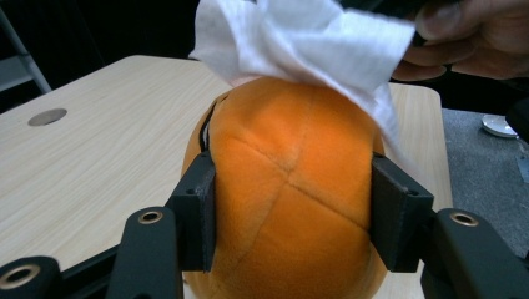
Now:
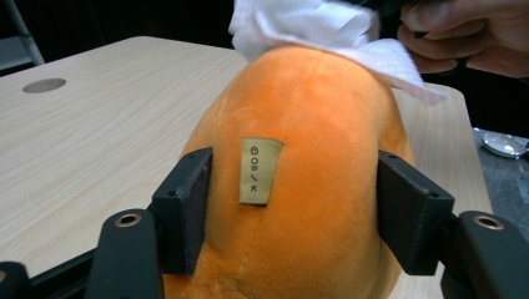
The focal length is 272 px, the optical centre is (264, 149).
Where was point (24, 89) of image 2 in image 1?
[29, 122]
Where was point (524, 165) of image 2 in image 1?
[524, 144]
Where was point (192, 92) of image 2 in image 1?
[184, 113]
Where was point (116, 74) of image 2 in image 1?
[113, 99]
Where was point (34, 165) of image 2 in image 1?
[46, 198]
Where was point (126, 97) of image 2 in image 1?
[123, 123]
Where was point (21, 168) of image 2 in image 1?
[35, 203]
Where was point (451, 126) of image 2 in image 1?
[425, 130]
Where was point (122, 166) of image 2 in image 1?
[124, 194]
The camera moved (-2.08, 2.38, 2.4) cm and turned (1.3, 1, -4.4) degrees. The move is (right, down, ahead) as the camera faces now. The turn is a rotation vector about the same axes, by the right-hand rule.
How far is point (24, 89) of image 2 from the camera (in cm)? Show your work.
Same point in image 1: (29, 122)
Lens distortion: small
With the camera's turn undone = (29, 122) rotated by (-1.3, -1, 4.4) degrees = (24, 110)
Shift in y = 110 - 89 = 21 px
Pixels from centre = 110 - 149 = -39 px
Depth = (focal length × move down - pixels from centre × move ahead) / shift = (272 × 2.38 - (-39) × 2.4) / 21 = (647.36 - (-93.6)) / 21 = 740.96 / 21 = 35.3 cm
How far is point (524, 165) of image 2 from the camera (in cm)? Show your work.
Same point in image 1: (524, 144)
Lens distortion: small
With the camera's turn undone = (524, 144) rotated by (-1.3, -1, 4.4) degrees = (515, 170)
Shift in x = 515 - 524 = -9 px, too small to triangulate
Depth ≈ 129.0 cm
